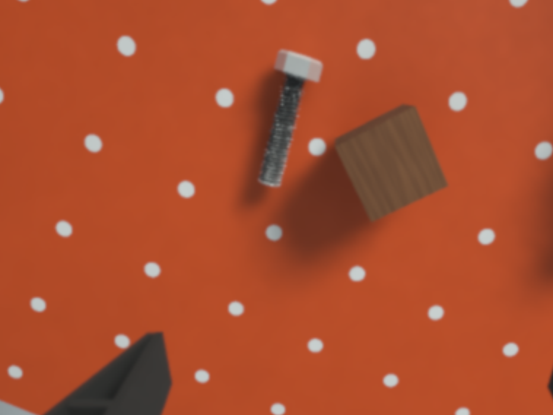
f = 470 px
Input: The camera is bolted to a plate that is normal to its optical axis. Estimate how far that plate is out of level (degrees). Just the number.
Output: 15
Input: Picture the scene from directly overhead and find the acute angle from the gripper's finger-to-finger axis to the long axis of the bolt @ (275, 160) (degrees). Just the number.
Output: 74
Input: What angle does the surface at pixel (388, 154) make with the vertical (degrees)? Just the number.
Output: 90
